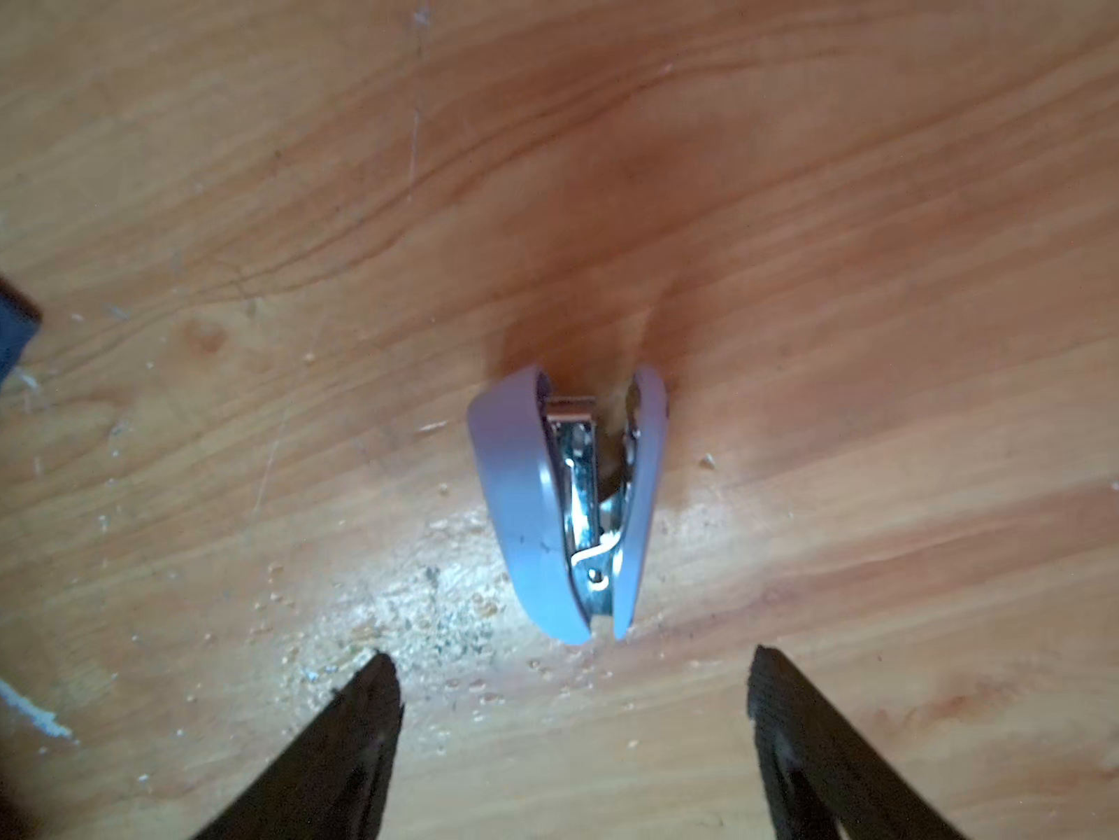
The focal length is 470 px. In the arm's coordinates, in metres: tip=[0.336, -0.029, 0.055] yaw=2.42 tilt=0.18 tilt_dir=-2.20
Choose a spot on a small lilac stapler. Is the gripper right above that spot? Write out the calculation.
Small lilac stapler: pixel (568, 501)
Where the gripper would land: (573, 624)
Gap right in the picture ≈ 0.000 m
Gap up in the picture ≈ 0.029 m
Picture right, in the arm's axes = (cos(yaw), sin(yaw)) = (cos(2.42), sin(2.42)) = (-0.751, 0.661)
Picture up, in the arm's axes = (-sin(yaw), cos(yaw)) = (-0.661, -0.751)
Move = gap right * picture right + gap up * picture up = 0.000 * (-0.751, 0.661) + 0.029 * (-0.661, -0.751) = (-0.019, -0.022) m
Goal = tip + move = (0.336, -0.029) + (-0.019, -0.022) = (0.317, -0.051) m
Length of the move = sqrt((-0.019)^2 + (-0.022)^2) = 0.029 m
Lined up (within 0.02 m)? 0.029 >= 0.02, so no
